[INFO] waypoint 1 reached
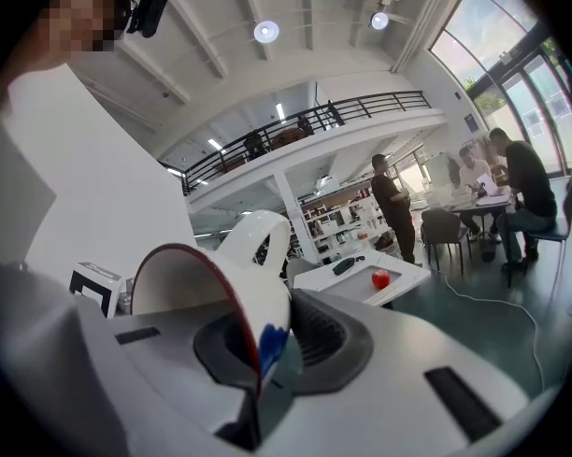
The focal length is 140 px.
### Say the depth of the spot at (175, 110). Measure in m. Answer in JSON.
{"result_m": 2.88}

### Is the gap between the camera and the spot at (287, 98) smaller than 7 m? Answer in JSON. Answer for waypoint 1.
{"result": true}

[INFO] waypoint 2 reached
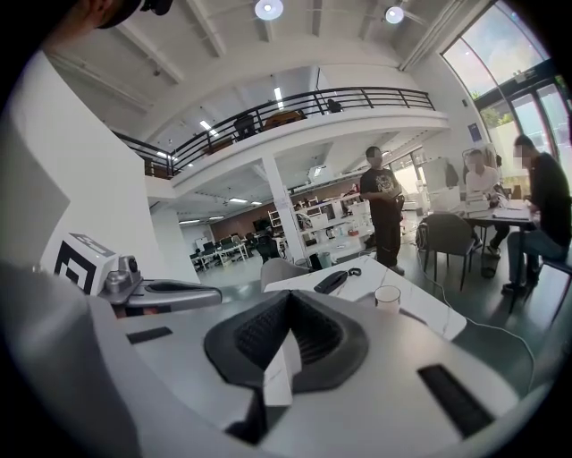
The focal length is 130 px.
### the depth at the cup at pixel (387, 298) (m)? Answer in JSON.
{"result_m": 0.31}

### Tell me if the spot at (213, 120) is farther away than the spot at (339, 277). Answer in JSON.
{"result": true}

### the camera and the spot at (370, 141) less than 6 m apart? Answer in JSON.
{"result": true}

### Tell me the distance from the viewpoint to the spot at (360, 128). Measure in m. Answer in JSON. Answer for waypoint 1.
{"result_m": 2.44}

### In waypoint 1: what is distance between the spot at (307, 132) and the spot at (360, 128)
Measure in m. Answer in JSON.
{"result_m": 1.27}

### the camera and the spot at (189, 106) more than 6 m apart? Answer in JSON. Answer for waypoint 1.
{"result": false}

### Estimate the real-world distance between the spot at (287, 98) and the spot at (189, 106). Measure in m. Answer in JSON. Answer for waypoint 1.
{"result_m": 3.42}

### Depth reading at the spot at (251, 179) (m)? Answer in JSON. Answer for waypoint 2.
{"result_m": 3.99}

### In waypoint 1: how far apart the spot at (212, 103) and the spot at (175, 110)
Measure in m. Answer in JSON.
{"result_m": 1.34}

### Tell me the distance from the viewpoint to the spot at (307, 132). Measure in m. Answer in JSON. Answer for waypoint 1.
{"result_m": 3.06}

